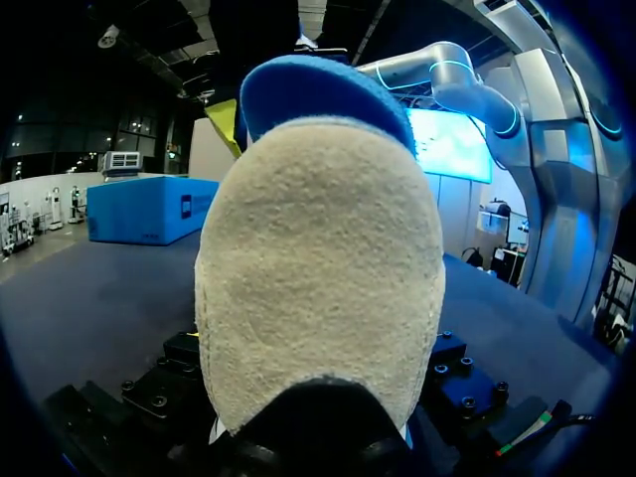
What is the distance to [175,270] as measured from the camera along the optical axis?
0.245 meters

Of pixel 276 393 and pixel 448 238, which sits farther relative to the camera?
pixel 448 238

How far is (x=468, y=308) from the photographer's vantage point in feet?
0.643

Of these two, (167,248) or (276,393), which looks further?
(167,248)

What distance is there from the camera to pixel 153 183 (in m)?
0.308

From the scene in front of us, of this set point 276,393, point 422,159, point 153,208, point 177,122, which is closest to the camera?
point 276,393

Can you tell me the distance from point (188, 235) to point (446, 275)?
1.843 feet

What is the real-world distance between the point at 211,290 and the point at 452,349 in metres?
0.088

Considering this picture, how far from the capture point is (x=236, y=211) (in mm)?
47

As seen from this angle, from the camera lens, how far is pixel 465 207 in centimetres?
200.8

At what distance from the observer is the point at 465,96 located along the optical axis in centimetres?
29.6

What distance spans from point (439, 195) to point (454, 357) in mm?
2608

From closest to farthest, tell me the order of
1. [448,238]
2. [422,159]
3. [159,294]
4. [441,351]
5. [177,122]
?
[441,351] → [159,294] → [422,159] → [448,238] → [177,122]

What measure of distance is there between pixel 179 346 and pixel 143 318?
13.2cm

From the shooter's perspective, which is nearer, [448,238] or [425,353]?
[425,353]

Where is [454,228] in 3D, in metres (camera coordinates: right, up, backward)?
(1.668, 0.183, -2.142)

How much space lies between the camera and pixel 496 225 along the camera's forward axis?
202.8 cm

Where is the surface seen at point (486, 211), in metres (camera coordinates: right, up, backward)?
(2.360, 0.445, -2.190)

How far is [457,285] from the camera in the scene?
0.867ft

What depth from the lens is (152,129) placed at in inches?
151.63

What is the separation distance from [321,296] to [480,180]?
2.069 m

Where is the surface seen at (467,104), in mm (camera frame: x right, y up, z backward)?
(355, 325, -315)

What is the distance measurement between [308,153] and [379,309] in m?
0.038
